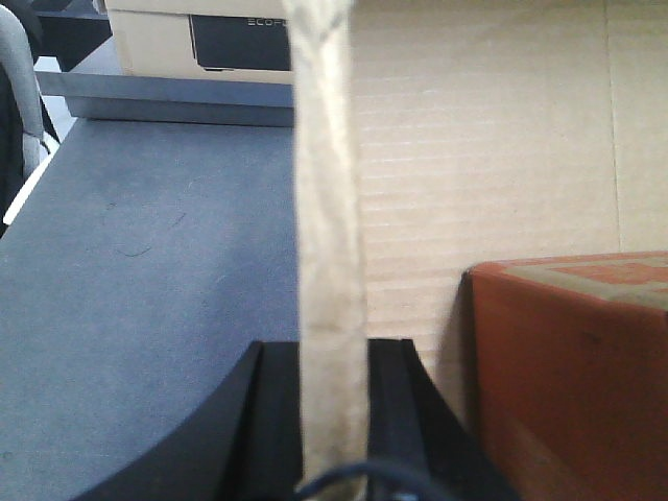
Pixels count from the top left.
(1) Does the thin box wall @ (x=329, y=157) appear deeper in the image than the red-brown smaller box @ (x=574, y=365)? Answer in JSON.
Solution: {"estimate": false}
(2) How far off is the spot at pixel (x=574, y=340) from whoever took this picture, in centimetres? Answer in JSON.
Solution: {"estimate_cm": 15.0}
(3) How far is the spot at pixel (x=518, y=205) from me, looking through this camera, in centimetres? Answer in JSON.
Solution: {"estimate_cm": 25.2}
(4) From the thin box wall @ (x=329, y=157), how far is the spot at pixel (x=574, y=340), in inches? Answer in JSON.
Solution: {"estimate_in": 4.4}
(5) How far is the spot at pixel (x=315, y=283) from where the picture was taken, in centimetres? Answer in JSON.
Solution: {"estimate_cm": 7.8}
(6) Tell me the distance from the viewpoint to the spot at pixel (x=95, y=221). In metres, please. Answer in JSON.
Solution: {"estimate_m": 0.670}
